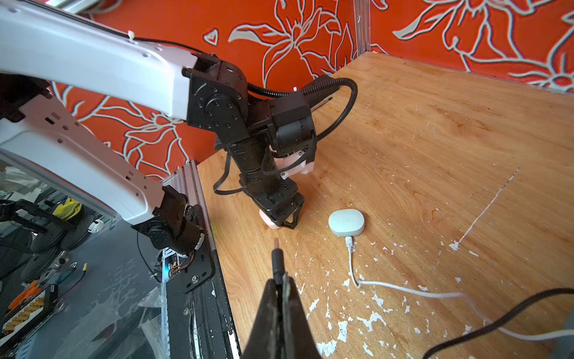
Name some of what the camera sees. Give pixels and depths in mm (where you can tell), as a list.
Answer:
- black plug (276, 258): 102 mm
- white cable (403, 287)
- mint case (347, 222): 345 mm

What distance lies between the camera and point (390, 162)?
417mm

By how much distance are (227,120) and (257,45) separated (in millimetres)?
493

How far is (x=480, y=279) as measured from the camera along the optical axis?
0.861ft

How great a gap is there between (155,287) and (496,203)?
63.4 cm

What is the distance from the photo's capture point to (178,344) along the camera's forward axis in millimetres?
341

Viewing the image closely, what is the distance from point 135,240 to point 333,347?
53.4 centimetres

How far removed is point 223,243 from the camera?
0.437 m

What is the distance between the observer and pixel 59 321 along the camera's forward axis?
0.460 m

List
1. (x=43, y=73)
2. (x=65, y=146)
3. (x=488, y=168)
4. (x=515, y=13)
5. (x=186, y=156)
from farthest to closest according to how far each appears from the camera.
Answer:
(x=186, y=156) → (x=515, y=13) → (x=488, y=168) → (x=65, y=146) → (x=43, y=73)

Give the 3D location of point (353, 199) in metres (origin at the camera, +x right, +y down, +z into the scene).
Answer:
(0.142, 0.046, 0.394)

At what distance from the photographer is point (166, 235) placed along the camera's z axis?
36.6 centimetres

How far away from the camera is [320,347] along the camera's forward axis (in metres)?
0.276

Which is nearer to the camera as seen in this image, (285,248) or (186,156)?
(285,248)

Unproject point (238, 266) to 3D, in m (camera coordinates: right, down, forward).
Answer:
(-0.082, 0.165, 0.391)

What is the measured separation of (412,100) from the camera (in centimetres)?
50.5

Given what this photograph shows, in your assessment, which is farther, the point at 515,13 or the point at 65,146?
the point at 515,13

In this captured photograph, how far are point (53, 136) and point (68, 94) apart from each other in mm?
371
